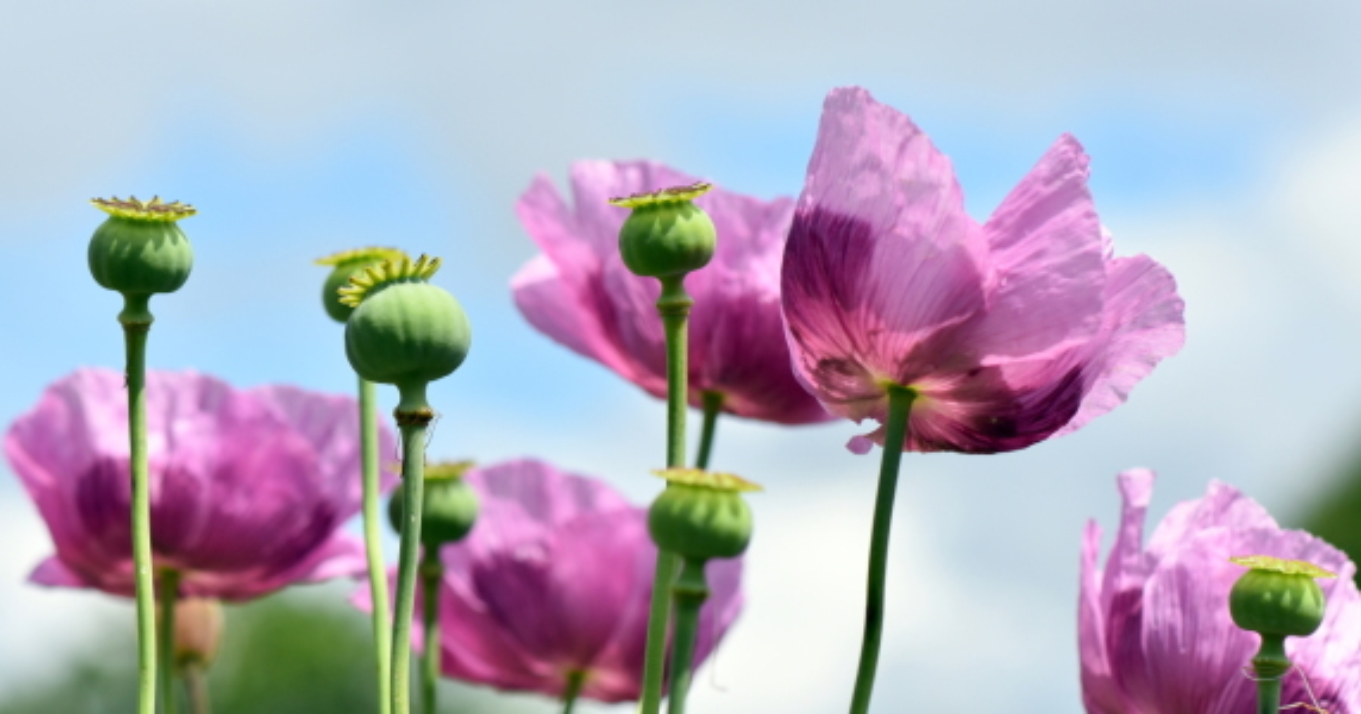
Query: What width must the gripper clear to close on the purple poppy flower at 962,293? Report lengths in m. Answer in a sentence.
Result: The real width of the purple poppy flower at 962,293 is roughly 0.099 metres.
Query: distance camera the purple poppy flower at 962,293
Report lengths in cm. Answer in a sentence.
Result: The purple poppy flower at 962,293 has a depth from the camera of 86.0 centimetres.
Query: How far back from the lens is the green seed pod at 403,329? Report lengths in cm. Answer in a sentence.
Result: In camera coordinates, the green seed pod at 403,329 has a depth of 77.3 centimetres.
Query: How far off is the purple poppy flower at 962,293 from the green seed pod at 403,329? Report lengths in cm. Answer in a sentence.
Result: The green seed pod at 403,329 and the purple poppy flower at 962,293 sit about 16.2 centimetres from each other.
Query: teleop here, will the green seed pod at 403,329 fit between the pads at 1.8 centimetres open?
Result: Nope
